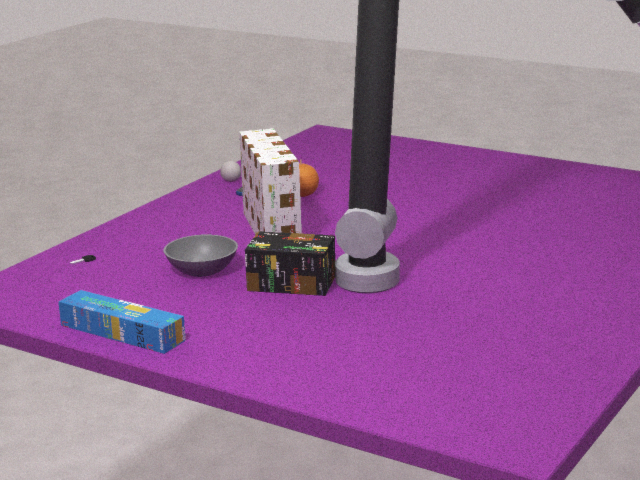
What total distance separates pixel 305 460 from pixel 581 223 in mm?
1086

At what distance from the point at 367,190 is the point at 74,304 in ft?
1.477

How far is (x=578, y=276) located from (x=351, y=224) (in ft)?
1.187

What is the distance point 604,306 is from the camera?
179.2cm

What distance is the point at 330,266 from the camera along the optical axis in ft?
6.166

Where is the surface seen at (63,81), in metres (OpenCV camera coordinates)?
(-1.335, -0.825, 6.489)

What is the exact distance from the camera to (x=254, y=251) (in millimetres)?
1853

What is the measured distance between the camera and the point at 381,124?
1.782 metres

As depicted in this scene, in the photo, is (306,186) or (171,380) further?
(306,186)

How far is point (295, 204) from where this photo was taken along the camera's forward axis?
2.001 meters

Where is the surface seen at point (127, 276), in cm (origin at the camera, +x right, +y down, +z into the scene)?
(-30.1, 5.7, 194.8)

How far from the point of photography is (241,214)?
2.199 meters

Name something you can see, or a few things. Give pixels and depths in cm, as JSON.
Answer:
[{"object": "bowl", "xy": [201, 254], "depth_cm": 199.5}]

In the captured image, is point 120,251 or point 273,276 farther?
point 120,251

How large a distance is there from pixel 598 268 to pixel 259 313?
1.754 ft

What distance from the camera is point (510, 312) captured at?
178.2cm

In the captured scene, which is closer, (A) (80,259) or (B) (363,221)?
(B) (363,221)

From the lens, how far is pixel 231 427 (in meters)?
3.073
